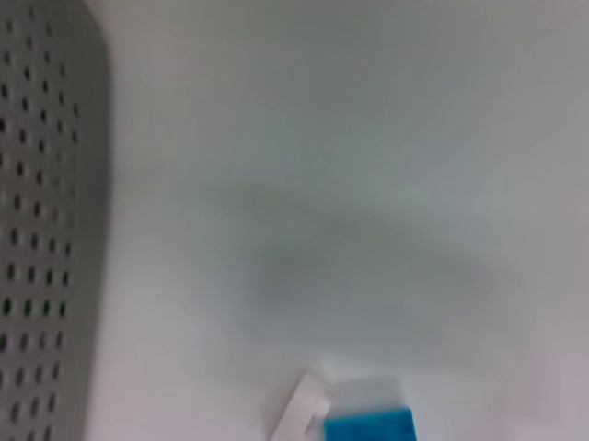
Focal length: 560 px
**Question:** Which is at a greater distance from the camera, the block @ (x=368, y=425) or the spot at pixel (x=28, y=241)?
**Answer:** The block @ (x=368, y=425)

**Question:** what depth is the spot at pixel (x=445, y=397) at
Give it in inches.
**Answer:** Around 8.2 in

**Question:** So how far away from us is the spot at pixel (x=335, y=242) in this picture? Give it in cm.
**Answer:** Around 22.3 cm

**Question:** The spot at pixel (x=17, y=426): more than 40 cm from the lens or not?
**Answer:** No

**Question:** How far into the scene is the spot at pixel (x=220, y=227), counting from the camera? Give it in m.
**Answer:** Around 0.229 m

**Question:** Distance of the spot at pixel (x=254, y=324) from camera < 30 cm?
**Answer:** Yes

